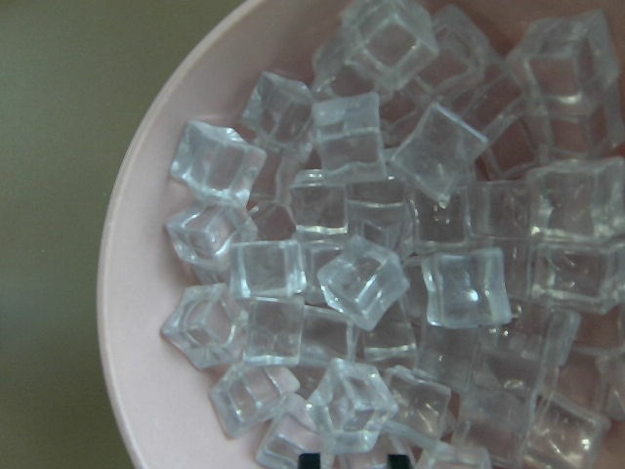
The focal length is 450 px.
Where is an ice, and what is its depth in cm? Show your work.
Pixel: (216, 163)
Opposite edges: (177, 151), (255, 176)
Apparent size = √((255 − 177)² + (176 − 151)²) = 82 px
Actual size ≈ 2.9 cm
Distance from the camera = focal length × actual size / apparent size = 450 × 2.9 / 82 = 15.9 cm
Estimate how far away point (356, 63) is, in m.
0.154
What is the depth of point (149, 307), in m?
0.154
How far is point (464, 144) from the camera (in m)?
0.153
